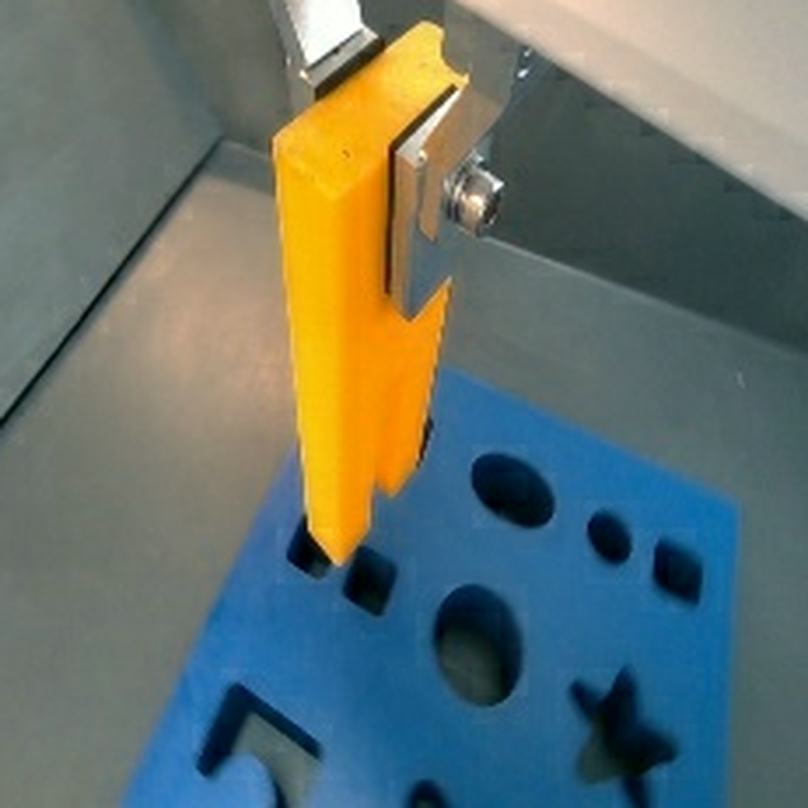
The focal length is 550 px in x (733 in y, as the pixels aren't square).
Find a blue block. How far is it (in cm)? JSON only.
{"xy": [533, 571], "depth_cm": 27.1}
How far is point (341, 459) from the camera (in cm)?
17.9
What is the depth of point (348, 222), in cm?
11.9
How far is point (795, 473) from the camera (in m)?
0.34
